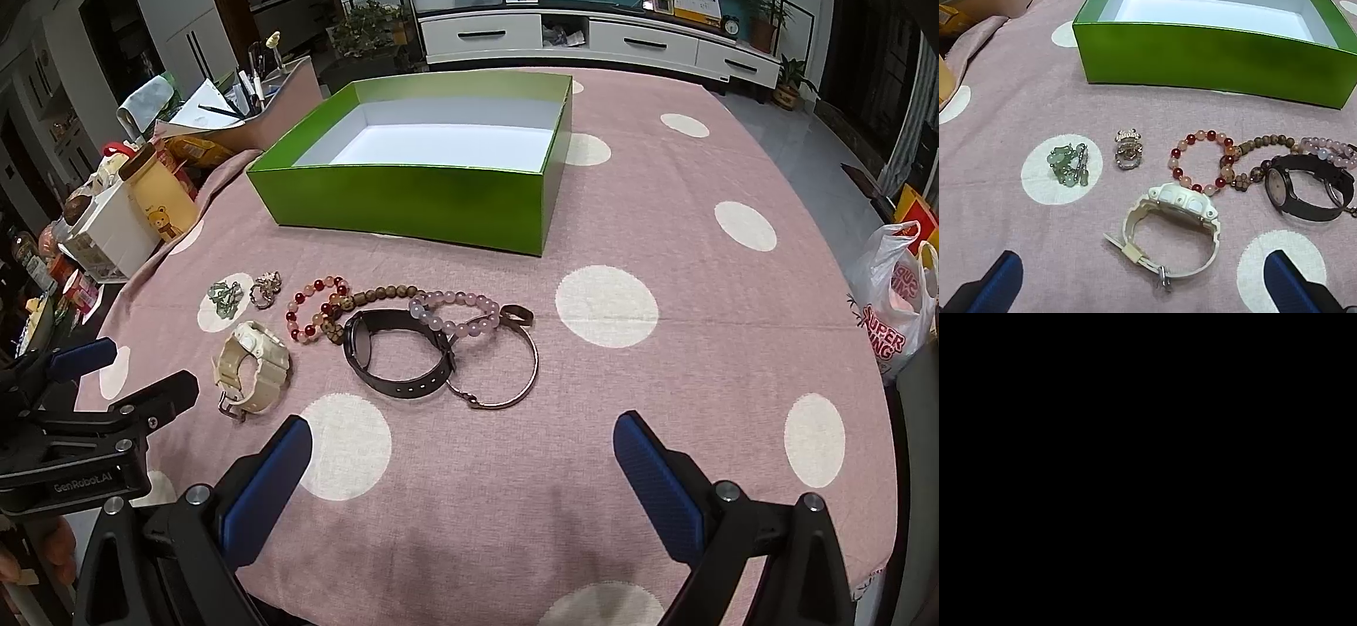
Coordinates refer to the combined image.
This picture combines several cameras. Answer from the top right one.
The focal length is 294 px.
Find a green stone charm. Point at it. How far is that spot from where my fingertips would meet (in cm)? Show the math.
Where the fingertips would meet: pixel (1141, 244), depth: about 13.1 cm
Green stone charm: pixel (1068, 164), depth: about 23.1 cm
Ahead = object depth - fingertip depth = 23.1 - 13.1 = 10.0 cm
Right of the fingertips: about -5.8 cm
Down from the fingertips: about -3.7 cm
Total distance = sqrt(ahead^2 + right^2 + down^2) = sqrt(10.0^2 + (-5.8)^2 + (-3.7)^2) = 12.1 cm
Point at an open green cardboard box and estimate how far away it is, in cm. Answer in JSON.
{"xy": [1219, 56], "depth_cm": 23.8}
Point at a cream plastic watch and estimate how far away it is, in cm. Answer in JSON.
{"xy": [1173, 230], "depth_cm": 20.9}
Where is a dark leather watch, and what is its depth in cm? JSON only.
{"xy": [1306, 190], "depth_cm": 21.7}
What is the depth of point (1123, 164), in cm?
23.6
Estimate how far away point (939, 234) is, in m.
0.214
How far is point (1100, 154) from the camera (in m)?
0.247
